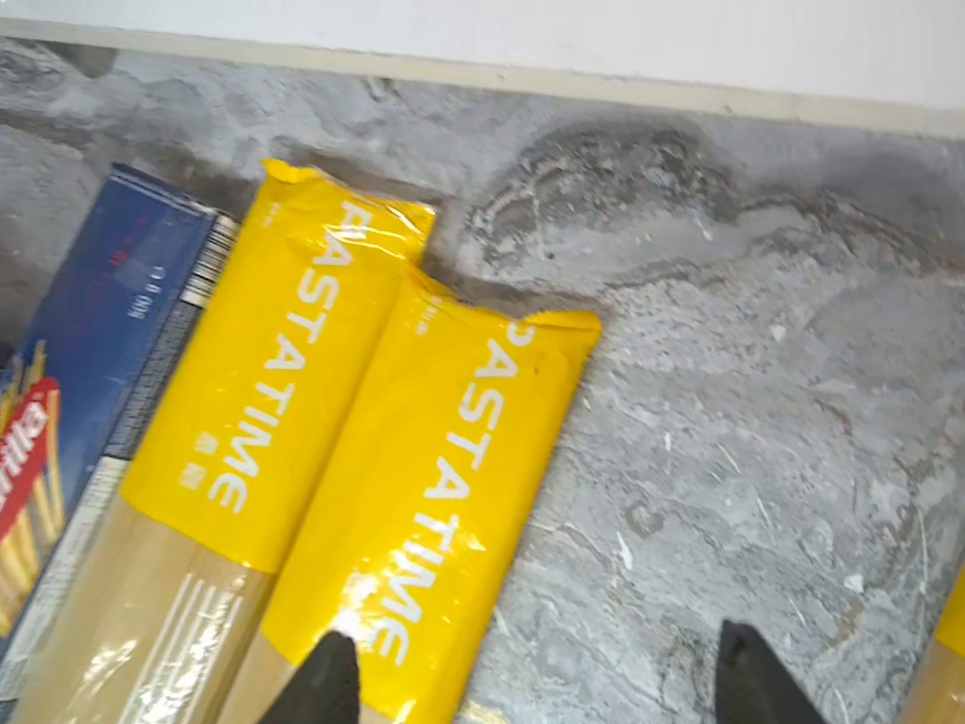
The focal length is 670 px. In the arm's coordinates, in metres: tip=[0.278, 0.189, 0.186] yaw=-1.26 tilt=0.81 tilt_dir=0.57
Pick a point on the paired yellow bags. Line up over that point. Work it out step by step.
Paired yellow bags: pixel (289, 361)
Where the gripper would land: (636, 570)
Gap right in the picture ~ -0.137 m
Gap up in the picture ~ 0.077 m
Picture right, in the arm's axes = (cos(yaw), sin(yaw)) = (cos(-1.26), sin(-1.26)) = (0.306, -0.952)
Picture up, in the arm's axes = (-sin(yaw), cos(yaw)) = (0.952, 0.306)
Move = gap right * picture right + gap up * picture up = -0.137 * (0.306, -0.952) + 0.077 * (0.952, 0.306) = (0.031, 0.154) m
Goal = tip + move = (0.278, 0.189) + (0.031, 0.154) = (0.309, 0.343) m
Length of the move = sqrt(0.031**2 + 0.154**2) = 0.157 m
Already lined up (within 0.02 m)? 0.157 >= 0.02, so no
